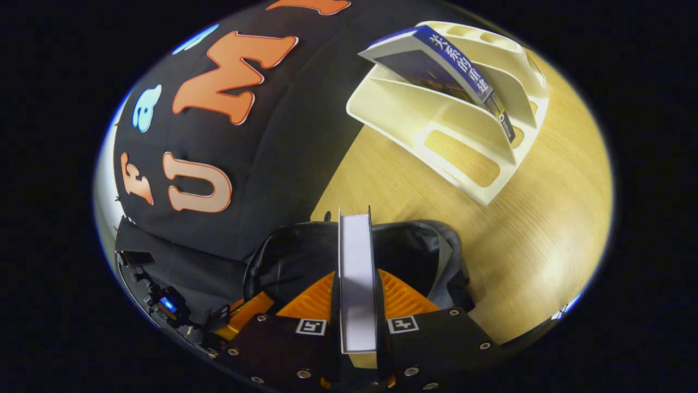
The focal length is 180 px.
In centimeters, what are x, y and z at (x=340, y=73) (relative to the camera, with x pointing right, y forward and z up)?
(-3.1, 41.0, 45.0)

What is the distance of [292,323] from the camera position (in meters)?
0.06

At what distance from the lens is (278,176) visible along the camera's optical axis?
2.022 ft

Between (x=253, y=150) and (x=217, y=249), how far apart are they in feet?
2.10

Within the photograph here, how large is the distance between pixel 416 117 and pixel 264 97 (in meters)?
0.43

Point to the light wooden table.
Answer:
(545,234)

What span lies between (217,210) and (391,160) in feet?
2.31

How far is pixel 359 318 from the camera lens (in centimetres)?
10.6

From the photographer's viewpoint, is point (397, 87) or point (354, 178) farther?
point (354, 178)

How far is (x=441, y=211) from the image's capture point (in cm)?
28.8

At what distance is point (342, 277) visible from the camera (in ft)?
0.44

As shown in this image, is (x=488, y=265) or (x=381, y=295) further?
(x=488, y=265)

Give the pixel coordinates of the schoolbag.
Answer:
(419, 245)

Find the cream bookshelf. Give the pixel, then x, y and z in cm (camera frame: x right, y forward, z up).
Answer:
(436, 126), at (18.2, 30.8, 17.8)

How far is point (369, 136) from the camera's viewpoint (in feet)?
1.78

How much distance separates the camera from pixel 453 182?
15.9cm

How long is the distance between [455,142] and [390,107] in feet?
0.47

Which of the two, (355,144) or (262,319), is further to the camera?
(355,144)

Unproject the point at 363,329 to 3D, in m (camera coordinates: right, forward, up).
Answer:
(0.010, 0.100, -0.111)

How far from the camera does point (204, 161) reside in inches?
17.31
